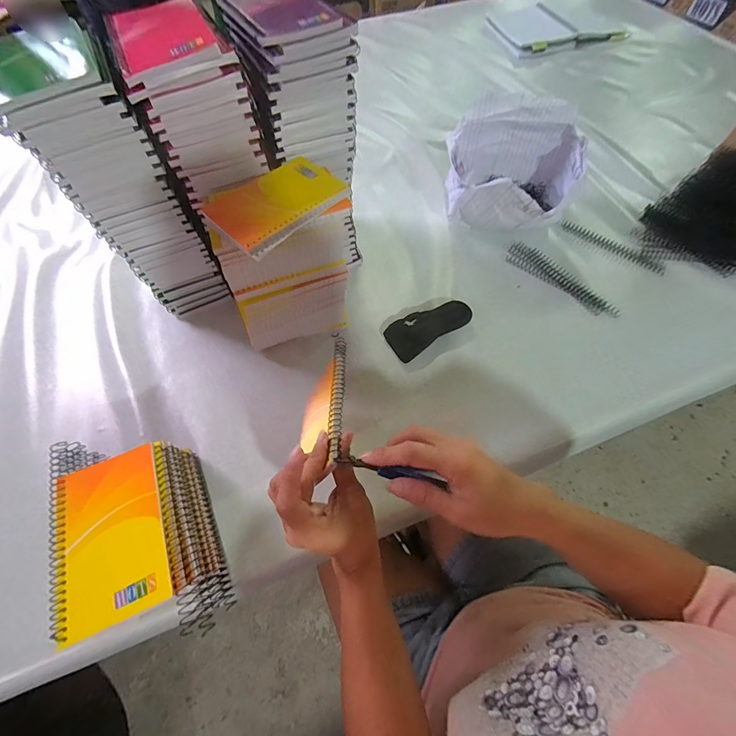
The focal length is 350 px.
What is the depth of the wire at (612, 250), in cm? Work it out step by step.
Edge pixels: (560, 224), (664, 269)
Physical size ≈ 17.9 cm
Apparent size = √((664 − 560)² + (269 − 224)²) = 113 px
Depth = focal length × physical size / apparent size = 350 × 17.9 / 113 = 55.4 cm
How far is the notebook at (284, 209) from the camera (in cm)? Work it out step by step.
Edge pixels: (226, 238), (326, 169)
Physical size ≈ 12.6 cm
Apparent size = √((326 − 226)² + (238 − 169)²) = 121 px
Depth = focal length × physical size / apparent size = 350 × 12.6 / 121 = 36.4 cm
